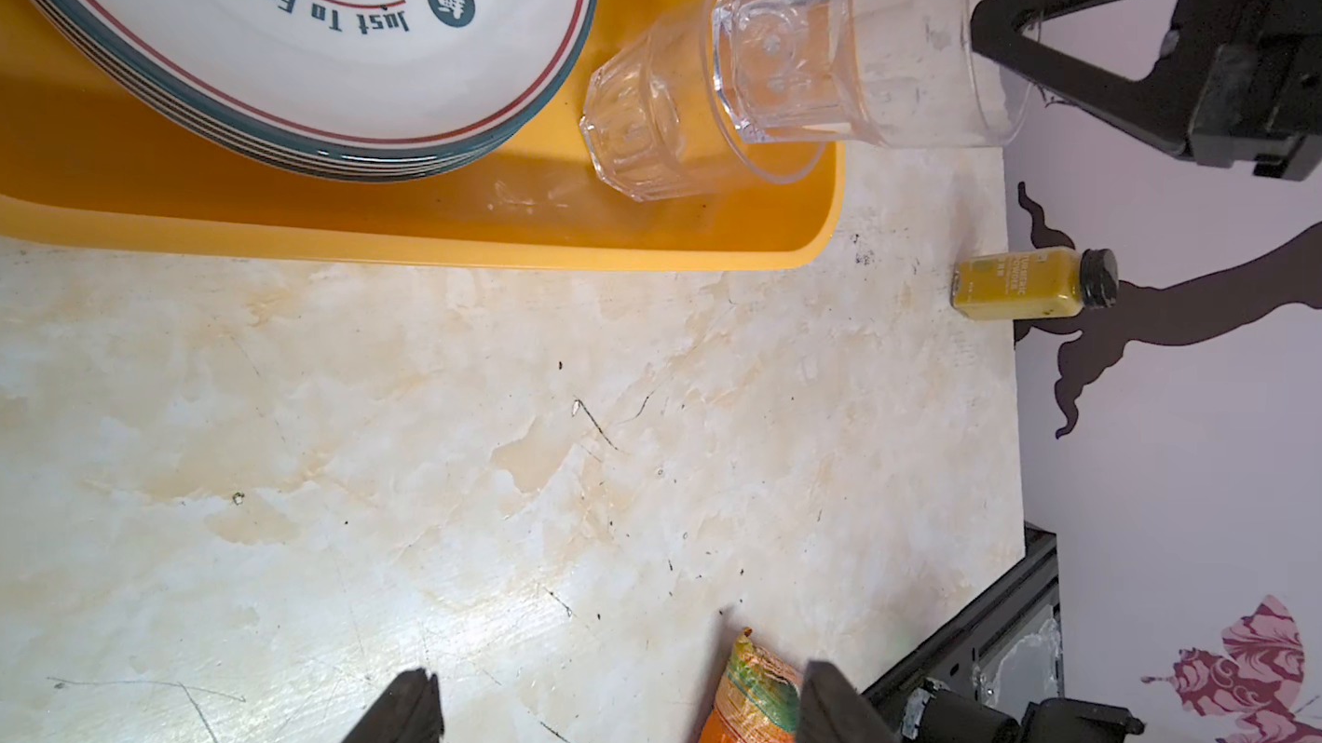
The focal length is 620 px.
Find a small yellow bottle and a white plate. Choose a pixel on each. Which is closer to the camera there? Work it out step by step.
Small yellow bottle: at (1058, 279), depth ≈ 47.9 cm
White plate: at (393, 47), depth ≈ 22.2 cm
Compare the depths: 22.2 < 47.9
Answer: white plate
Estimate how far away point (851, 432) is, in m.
0.447
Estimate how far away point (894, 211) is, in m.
0.484
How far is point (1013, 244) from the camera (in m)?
0.680
